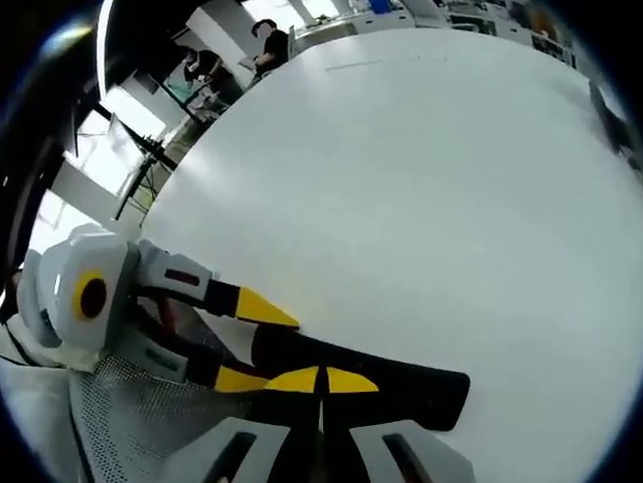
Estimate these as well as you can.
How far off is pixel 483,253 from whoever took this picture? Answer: Pixel 483,253 sits about 0.125 metres away.
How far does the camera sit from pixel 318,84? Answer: About 0.398 metres from the camera.
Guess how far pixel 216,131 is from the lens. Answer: 0.577 metres, roughly.
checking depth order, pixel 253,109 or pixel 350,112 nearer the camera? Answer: Pretty sure it's pixel 350,112.
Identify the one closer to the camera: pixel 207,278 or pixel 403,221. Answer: That would be pixel 207,278.
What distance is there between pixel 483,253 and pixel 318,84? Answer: Roughly 0.467 metres in a straight line.
